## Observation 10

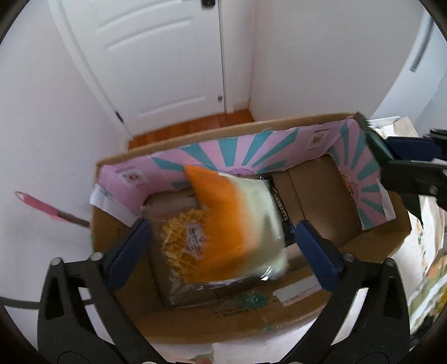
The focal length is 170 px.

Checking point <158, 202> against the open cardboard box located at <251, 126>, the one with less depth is the open cardboard box located at <251, 126>.
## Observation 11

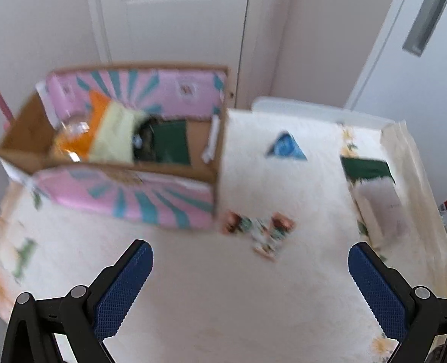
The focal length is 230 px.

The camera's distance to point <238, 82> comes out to 1.206 m.
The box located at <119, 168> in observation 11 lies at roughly 0.191 m from the camera.
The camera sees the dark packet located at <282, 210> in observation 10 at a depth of 0.207 m.
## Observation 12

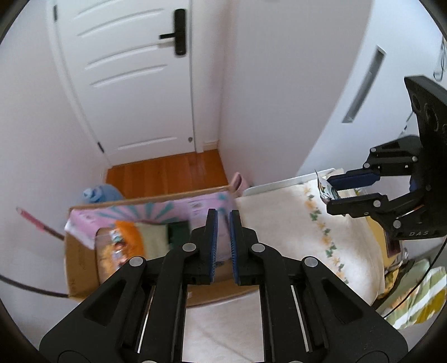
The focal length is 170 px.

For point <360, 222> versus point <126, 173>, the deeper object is point <126, 173>.
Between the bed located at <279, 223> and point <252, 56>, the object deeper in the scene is point <252, 56>.
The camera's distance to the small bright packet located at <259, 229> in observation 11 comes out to 0.268 m.
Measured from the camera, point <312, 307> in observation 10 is 0.085 m away.
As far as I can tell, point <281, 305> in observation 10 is 0.104 m from the camera.
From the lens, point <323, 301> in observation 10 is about 0.085 m away.
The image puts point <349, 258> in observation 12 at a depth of 0.292 m.
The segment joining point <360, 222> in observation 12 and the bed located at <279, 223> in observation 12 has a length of 0.217 m.
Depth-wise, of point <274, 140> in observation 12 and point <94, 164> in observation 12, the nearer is point <274, 140> in observation 12.
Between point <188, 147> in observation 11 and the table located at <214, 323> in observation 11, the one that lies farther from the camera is point <188, 147> in observation 11.
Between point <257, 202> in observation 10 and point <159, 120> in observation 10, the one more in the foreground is point <257, 202> in observation 10.
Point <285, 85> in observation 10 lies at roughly 0.666 m from the camera.
